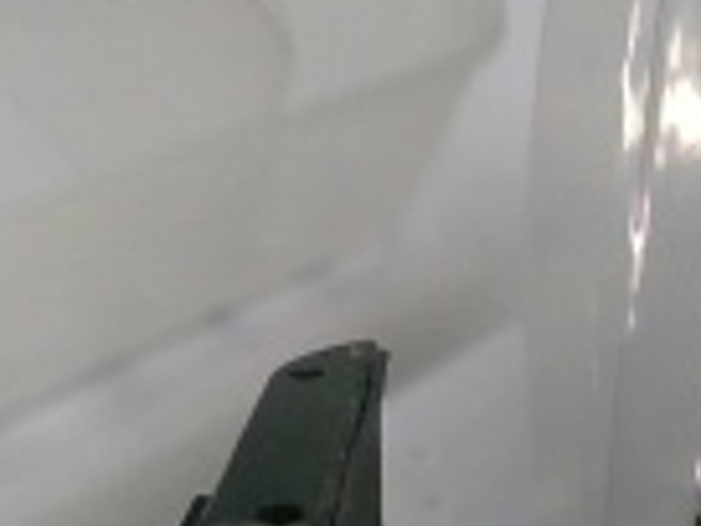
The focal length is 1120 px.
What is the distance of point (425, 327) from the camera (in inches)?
8.80

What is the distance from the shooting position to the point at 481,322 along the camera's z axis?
22.9 centimetres

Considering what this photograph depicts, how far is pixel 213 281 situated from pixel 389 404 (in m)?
0.04

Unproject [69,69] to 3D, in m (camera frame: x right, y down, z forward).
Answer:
(-0.051, -0.035, 0.215)

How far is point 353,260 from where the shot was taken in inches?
9.16

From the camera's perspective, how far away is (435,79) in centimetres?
20.3

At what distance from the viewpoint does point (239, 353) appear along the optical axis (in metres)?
0.21

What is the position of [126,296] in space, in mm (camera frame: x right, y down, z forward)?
(-35, 6, 182)

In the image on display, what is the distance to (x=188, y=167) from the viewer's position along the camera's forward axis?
0.17 metres

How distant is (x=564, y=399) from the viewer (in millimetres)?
219

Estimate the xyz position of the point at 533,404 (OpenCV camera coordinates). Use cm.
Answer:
(3.6, 2.8, 21.6)

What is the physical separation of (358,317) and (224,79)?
2.26 inches

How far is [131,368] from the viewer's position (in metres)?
0.20

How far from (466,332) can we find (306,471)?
14.8cm

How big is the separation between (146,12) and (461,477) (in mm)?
95

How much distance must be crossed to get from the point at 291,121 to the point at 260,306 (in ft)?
0.16

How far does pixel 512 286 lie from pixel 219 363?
0.07 meters

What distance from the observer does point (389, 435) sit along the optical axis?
0.20 m
